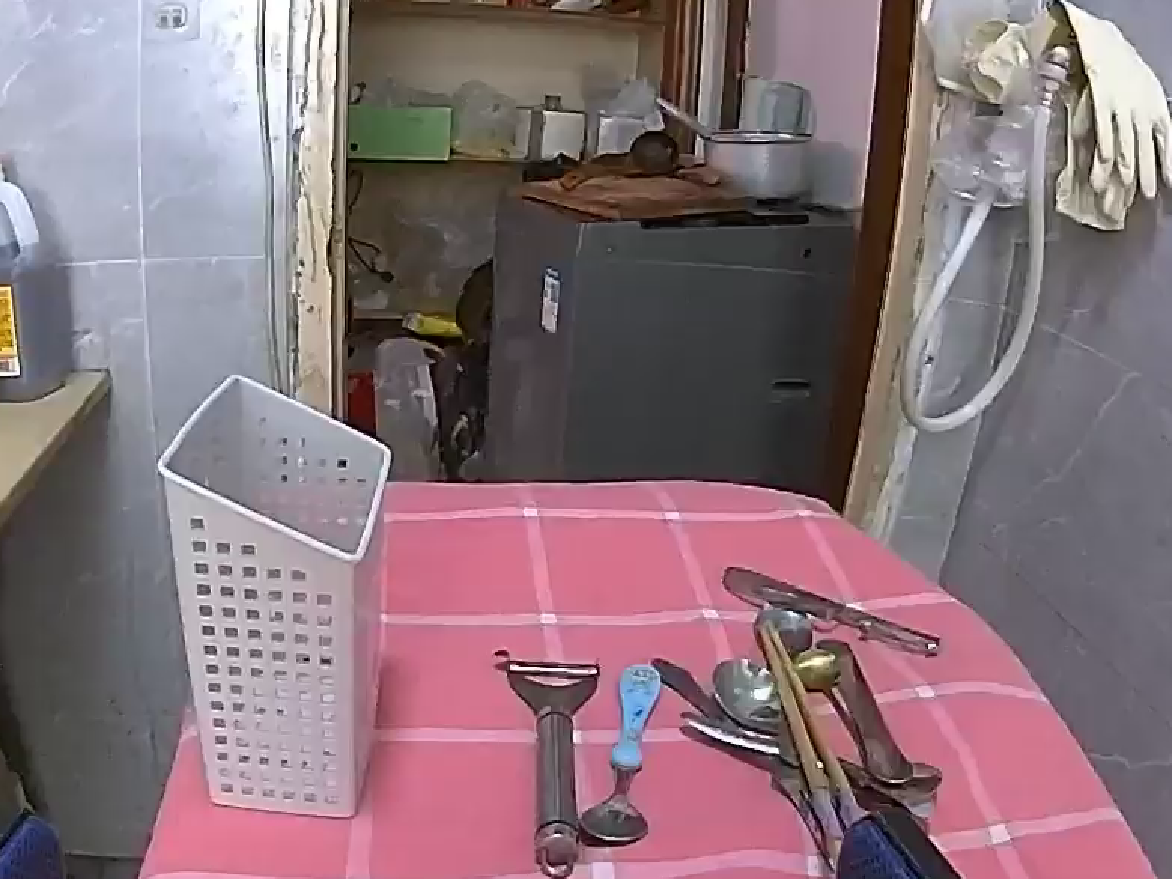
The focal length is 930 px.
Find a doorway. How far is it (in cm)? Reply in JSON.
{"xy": [589, 95], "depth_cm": 207.6}
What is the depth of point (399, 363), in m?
1.896
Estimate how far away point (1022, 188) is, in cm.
77.9
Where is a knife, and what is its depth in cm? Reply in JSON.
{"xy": [837, 611], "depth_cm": 54.2}
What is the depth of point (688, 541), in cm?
61.4
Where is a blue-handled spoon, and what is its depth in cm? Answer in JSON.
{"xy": [625, 751], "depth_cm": 44.3}
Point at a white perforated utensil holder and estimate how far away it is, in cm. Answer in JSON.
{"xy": [274, 590], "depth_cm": 34.7}
